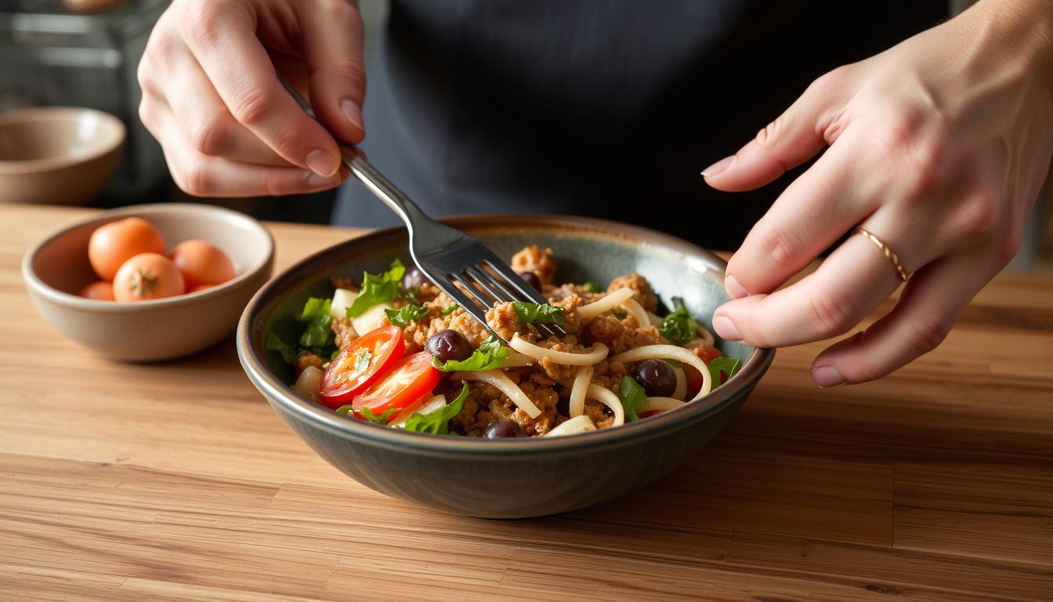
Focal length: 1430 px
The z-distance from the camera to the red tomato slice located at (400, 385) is 22.8 in.
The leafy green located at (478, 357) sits 22.7 in from the camera.
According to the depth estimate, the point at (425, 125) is 34.4 in from the camera.
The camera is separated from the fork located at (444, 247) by 25.6 in.
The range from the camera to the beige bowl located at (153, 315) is 26.4 in.
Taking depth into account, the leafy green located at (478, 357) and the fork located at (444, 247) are 3.5 in apart.
